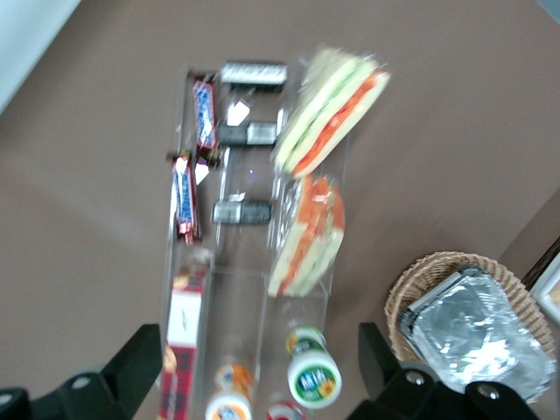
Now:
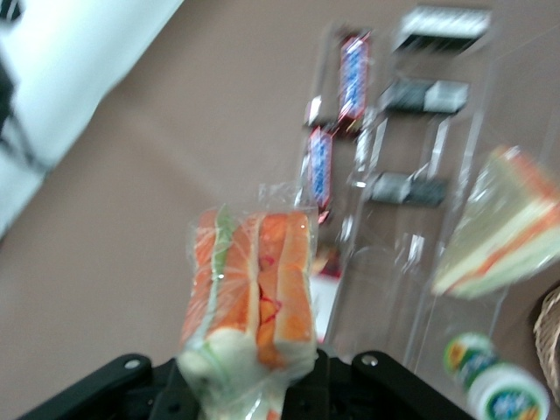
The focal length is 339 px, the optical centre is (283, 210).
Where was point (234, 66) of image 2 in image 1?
[100, 108]
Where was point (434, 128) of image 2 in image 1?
hidden
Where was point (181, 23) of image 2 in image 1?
[43, 70]
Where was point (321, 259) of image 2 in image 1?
[187, 276]
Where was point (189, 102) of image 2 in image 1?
[61, 144]
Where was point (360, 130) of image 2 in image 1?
[218, 158]
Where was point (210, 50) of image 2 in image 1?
[75, 94]
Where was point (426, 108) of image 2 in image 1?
[249, 142]
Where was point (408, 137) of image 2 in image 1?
[262, 160]
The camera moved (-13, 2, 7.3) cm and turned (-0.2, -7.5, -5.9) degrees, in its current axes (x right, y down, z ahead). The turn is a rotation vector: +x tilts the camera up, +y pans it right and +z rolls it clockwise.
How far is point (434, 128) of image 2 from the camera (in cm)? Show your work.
Match in image 1: hidden, so can't triangulate
Estimated depth ≈ 46.9 cm
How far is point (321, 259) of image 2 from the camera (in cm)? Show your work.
Match in image 1: (187, 276)
Lens distortion: small
Without the rotation = (187, 276) rotated by (0.2, 7.5, 5.9) degrees = (227, 265)
Disparity in x = 227 − 321 = -94 px
Pixels from centre = 227 − 283 = -56 px
Depth = (focal length × move right − pixels from centre × move ahead) / disparity = (339 × (-13) − (-56) × 7.3) / (-94) = (-4407 − (-408.8)) / (-94) = -3998.2 / (-94) = 42.5 cm
